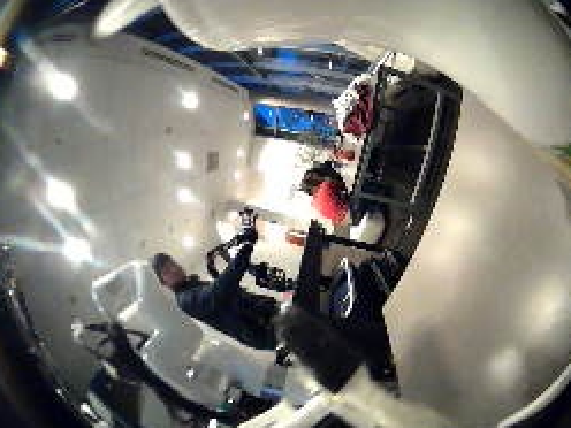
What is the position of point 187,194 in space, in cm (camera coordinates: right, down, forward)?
(-252.8, -45.4, 420.3)

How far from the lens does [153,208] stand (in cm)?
332.6

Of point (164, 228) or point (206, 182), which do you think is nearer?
point (164, 228)

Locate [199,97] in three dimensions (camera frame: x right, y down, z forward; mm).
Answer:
(-2266, -2819, 3583)

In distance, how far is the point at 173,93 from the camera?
291.8cm

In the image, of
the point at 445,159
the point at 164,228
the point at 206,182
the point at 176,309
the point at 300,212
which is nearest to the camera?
the point at 176,309

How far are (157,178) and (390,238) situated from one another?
431.5 centimetres

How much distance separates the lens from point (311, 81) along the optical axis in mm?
4073

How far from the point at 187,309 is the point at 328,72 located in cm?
496.5

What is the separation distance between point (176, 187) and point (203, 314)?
12.376 ft

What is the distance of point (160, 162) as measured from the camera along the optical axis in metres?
3.225

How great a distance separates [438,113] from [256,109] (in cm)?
650.6

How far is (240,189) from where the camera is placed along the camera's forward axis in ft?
20.877

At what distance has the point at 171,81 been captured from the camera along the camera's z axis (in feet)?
8.971

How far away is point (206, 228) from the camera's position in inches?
199.52

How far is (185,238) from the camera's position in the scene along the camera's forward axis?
4.355 meters

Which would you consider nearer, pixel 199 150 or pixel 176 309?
pixel 176 309

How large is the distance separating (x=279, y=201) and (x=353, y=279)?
18.447 ft

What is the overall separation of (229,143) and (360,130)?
500.3 centimetres

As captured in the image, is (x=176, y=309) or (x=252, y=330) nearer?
(x=176, y=309)

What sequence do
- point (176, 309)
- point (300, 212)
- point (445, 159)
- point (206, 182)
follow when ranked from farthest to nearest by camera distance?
point (300, 212)
point (206, 182)
point (445, 159)
point (176, 309)

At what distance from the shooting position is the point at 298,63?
338.5 cm

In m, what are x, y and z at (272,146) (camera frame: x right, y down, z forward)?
(-0.514, -2.503, 6.177)
